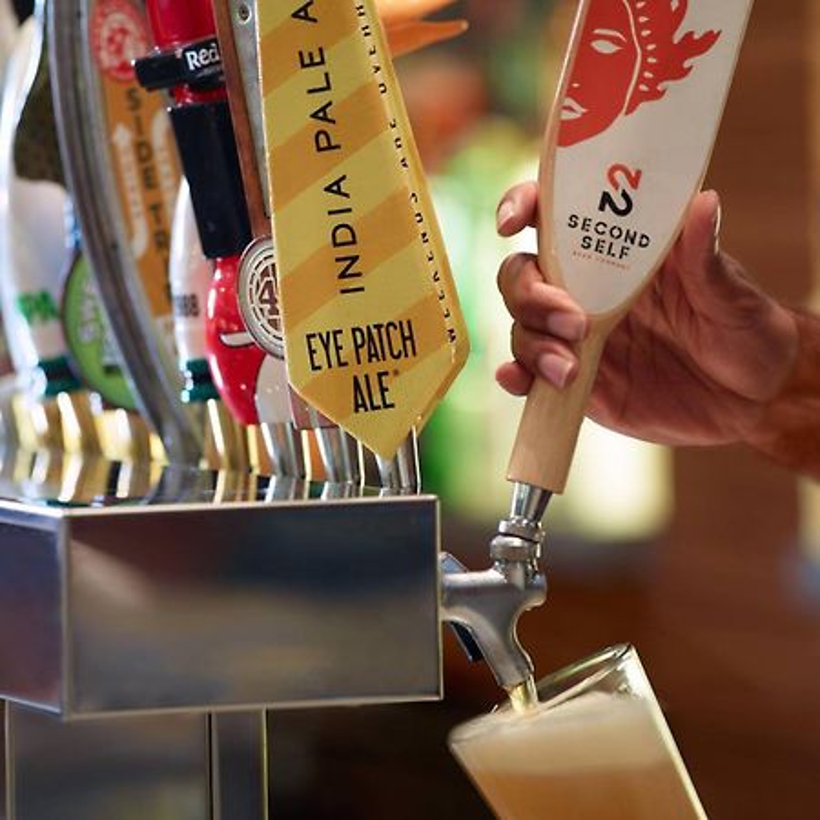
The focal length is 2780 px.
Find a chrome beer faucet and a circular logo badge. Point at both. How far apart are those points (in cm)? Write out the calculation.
Chrome beer faucet: at (502, 591), depth ≈ 122.3 cm
Circular logo badge: at (261, 296), depth ≈ 128.3 cm
Gap in the image plane ≈ 17.1 cm
Depth gap = 128.3 - 122.3 = 6.0 cm
Total distance = sqrt(gap in the image plane^2 + depth gap^2) = sqrt(17.1^2 + 6.0^2) = 18.1 cm
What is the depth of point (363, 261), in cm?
120.0
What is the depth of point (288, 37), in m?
1.19
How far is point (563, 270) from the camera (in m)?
1.28
